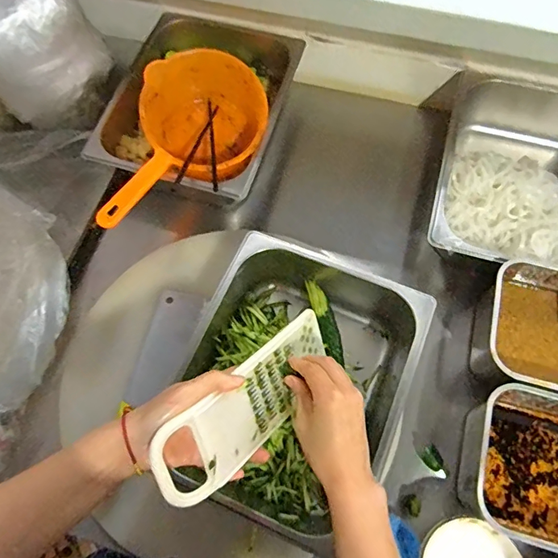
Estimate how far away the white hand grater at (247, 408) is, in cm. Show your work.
Opposite edges: (157, 484), (324, 348)
True size: about 22.3 cm
Apparent size = sqrt((324 - 157)^2 + (484 - 348)^2) = 215 px
Focal length: about 460 px
Distance = focal length * true size / apparent size = 460 * 22.3 / 215 = 47.7 cm
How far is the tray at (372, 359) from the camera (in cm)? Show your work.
Opposite edges: (314, 248), (241, 515)
True size: about 35.7 cm
Apparent size = sqrt((314 - 241)^2 + (515 - 248)^2) = 277 px
Distance = focal length * true size / apparent size = 460 * 35.7 / 277 = 59.3 cm
